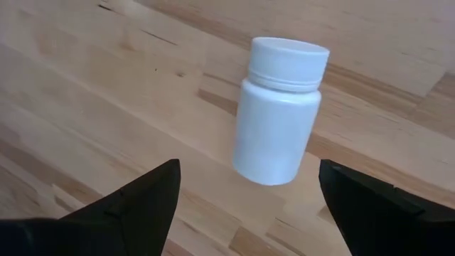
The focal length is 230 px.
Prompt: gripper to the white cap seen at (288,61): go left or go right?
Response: Right

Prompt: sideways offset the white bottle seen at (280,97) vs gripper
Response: Right: 1.1 cm

